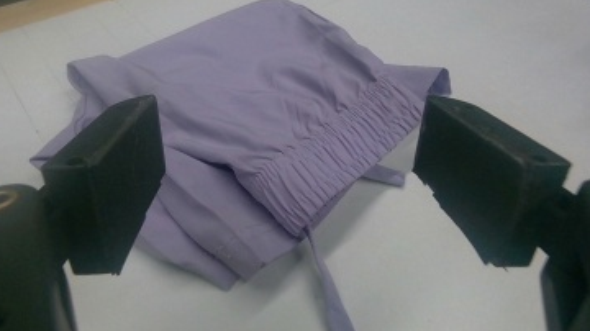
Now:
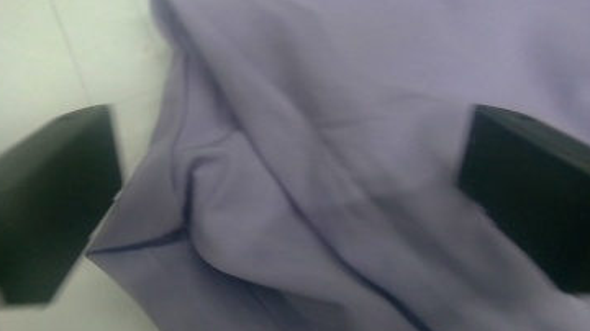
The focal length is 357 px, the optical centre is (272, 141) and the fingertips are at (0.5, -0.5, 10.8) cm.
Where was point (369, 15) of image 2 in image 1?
[180, 64]
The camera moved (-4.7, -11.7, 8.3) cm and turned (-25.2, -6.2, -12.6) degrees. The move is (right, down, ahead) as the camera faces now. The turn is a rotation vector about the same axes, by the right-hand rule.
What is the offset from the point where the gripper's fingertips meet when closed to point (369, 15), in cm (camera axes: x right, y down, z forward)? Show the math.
In image 1: (180, 64)
Lens distortion: small
Without the rotation = (180, 64) rotated by (25.2, 6.2, 12.6) degrees = (246, -146)
Parallax in y = -146 - 15 = -161 px
Pixels from centre = -146 - 141 = -287 px
Depth = (focal length * move down - pixels from centre * move ahead) / parallax = (357 * (-11.7) - (-287) * 8.3) / (-161) = (-4176.9 - (-2382.1)) / (-161) = -1794.8 / (-161) = 11.1 cm
Right of the camera = (x - centre x) * depth / focal length = (369 - 272) * 11.1 / 357 = 3.0 cm
Down from the camera = (y - centre y) * depth / focal length = (15 - 141) * 11.1 / 357 = -3.9 cm
From the fingertips = (right, down, depth) - fingertips = (3.0, -3.9, 11.1) - (0.5, -0.5, 10.8) = (2.5, -3.4, 0.3) cm
Would the fingertips close on that exact spot? no
